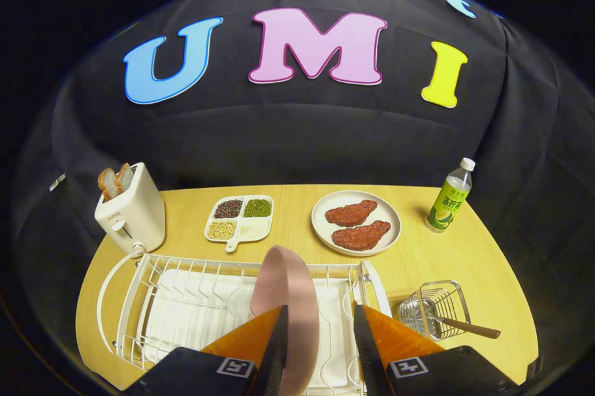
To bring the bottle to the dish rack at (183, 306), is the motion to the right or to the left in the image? Left.
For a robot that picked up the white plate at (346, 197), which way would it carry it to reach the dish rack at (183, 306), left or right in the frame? Left.
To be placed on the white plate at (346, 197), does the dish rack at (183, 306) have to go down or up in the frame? Up.
